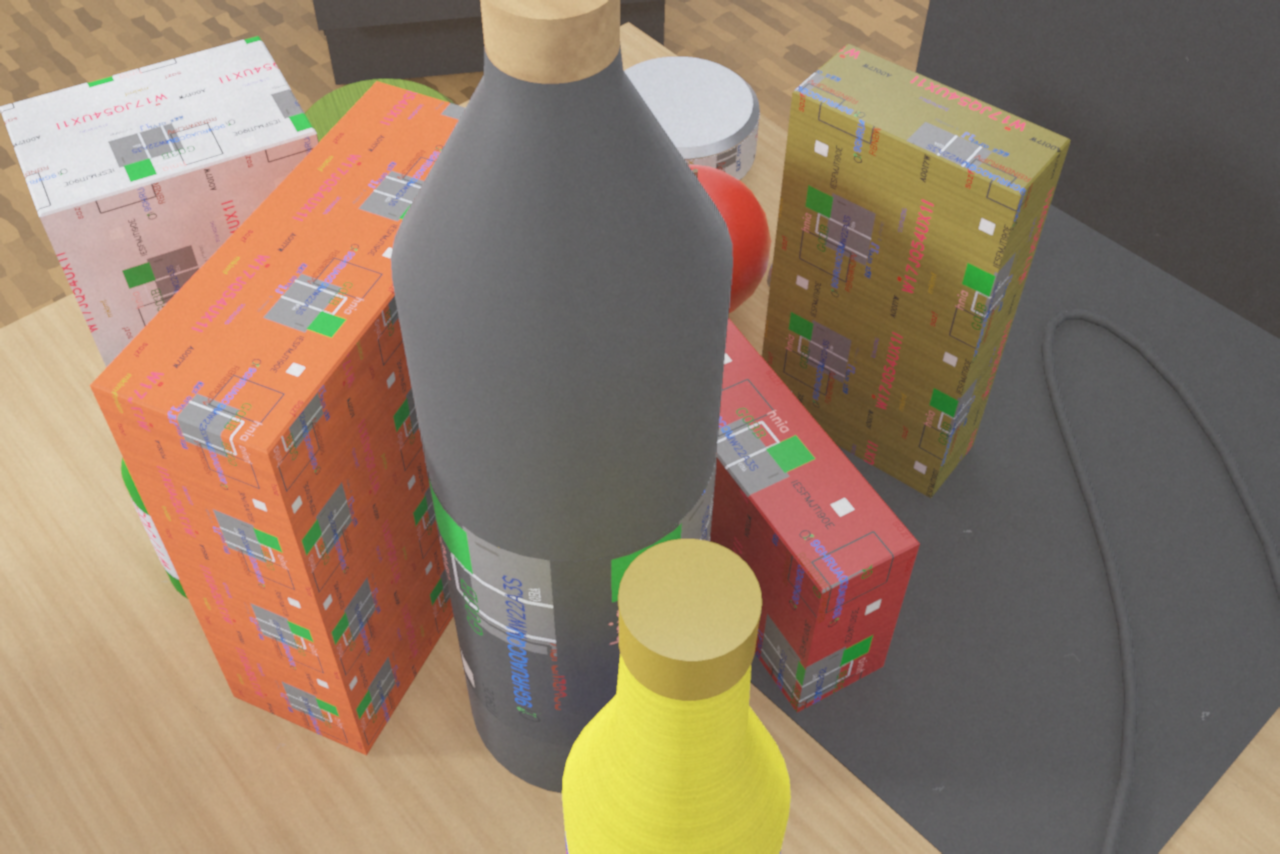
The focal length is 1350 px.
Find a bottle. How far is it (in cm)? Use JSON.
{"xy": [559, 365], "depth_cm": 31.8}
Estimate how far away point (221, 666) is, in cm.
50.3
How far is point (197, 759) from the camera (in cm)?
50.6
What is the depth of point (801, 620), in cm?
47.9
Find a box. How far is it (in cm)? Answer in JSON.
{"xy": [299, 435], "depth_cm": 37.9}
